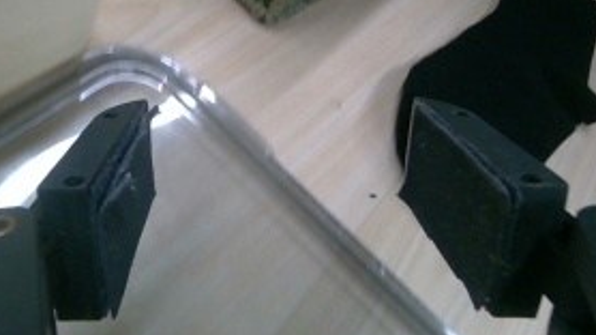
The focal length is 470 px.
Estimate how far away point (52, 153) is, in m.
0.16
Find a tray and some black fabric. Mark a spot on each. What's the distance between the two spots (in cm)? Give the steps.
Tray: at (260, 284), depth ≈ 16.0 cm
Black fabric: at (509, 71), depth ≈ 26.8 cm
Difference across the image ≈ 17.0 cm
Depth difference = 26.8 − 16.0 = 10.8 cm
Straight-line distance = √(difference across the image² + depth difference²) = √(17.0² + 10.8²) = 20.1 cm
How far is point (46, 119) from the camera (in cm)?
16.4
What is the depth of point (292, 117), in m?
0.20
